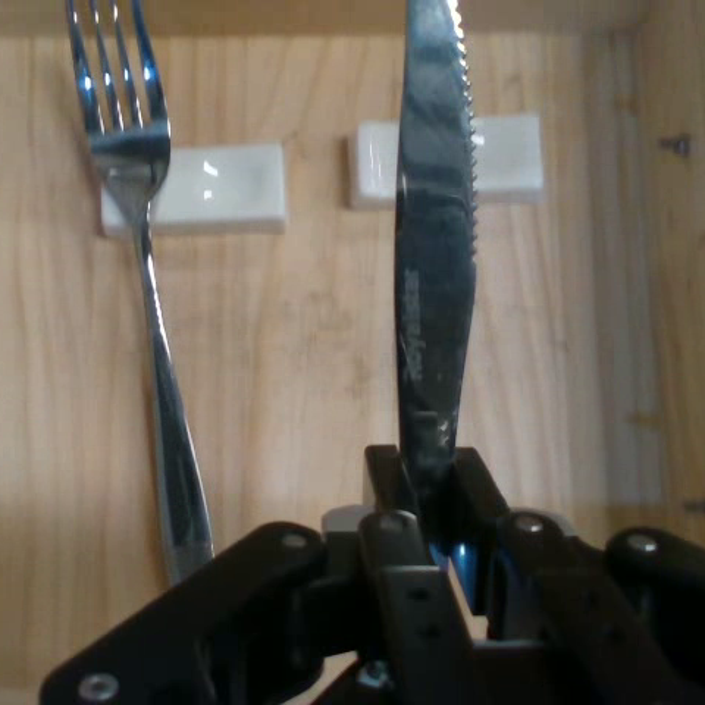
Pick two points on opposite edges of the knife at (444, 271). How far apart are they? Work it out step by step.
Real span: about 1.5 cm
Edges: (395, 271), (474, 272)
Span in the image = sqrt((474 - 395)^2 + (272 - 271)^2) = 79 px
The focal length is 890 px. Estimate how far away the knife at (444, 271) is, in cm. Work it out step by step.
Distance = focal length * real span / span in the image = 890 * 1.5 / 79 = 16.9 cm
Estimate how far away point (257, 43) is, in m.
0.387
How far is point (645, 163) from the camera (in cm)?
37.2
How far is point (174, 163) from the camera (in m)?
0.361
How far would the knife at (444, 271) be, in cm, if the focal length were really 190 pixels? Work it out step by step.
Distance = focal length * real span / span in the image = 190 * 1.5 / 79 = 3.6 cm
